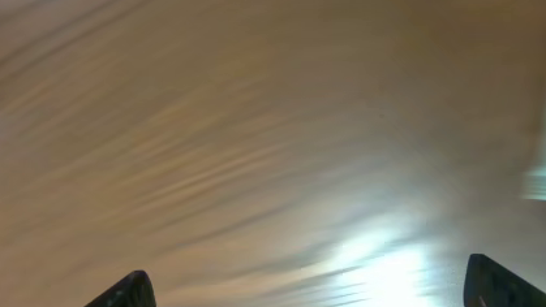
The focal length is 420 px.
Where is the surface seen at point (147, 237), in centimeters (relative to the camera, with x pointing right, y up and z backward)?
(-8.3, -5.6, -28.8)

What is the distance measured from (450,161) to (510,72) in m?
0.050

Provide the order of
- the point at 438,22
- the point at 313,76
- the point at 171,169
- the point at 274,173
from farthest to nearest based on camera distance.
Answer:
the point at 171,169
the point at 274,173
the point at 313,76
the point at 438,22

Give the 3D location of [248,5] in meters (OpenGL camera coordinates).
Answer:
(-0.012, 0.076, -0.217)

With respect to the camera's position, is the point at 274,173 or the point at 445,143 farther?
the point at 274,173

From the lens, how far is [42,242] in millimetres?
328

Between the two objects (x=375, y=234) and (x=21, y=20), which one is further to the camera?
(x=21, y=20)

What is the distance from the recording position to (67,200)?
1.001ft

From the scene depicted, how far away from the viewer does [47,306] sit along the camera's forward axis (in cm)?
34.9

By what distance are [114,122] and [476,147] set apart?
0.210m

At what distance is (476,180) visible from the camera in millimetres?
202

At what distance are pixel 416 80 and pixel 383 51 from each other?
0.068ft

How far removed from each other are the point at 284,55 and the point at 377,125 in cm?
6.0

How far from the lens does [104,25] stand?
0.251 m

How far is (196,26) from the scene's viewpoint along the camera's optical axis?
0.230 meters

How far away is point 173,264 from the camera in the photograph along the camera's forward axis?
0.288 m

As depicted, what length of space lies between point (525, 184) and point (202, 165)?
0.174m

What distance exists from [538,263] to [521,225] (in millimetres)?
22

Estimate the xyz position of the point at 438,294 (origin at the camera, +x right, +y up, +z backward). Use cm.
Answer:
(9.0, -7.7, -22.7)

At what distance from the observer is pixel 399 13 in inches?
7.55

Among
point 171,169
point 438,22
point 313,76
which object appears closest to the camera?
point 438,22

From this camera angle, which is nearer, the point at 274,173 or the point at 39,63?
the point at 274,173

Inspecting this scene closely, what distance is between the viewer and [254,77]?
227 mm
